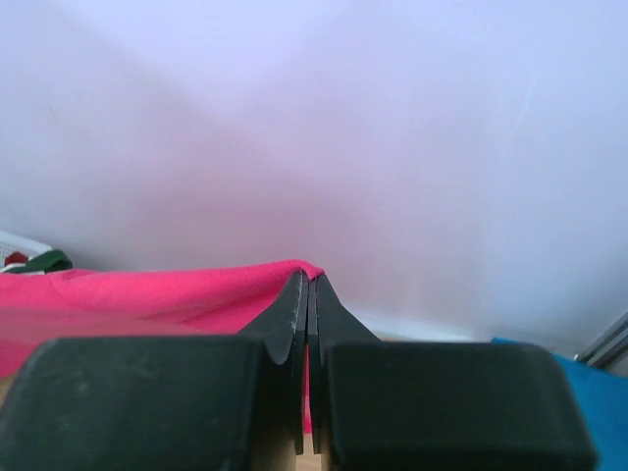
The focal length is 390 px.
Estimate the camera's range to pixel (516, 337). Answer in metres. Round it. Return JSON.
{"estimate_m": 0.64}
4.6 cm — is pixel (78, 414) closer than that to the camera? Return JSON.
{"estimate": true}
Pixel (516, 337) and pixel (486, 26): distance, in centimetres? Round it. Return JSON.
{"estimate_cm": 52}
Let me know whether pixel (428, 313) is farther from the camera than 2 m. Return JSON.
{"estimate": false}
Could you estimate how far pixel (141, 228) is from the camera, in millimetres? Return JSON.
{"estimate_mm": 644}
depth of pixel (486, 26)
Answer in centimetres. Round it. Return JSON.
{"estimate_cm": 32}
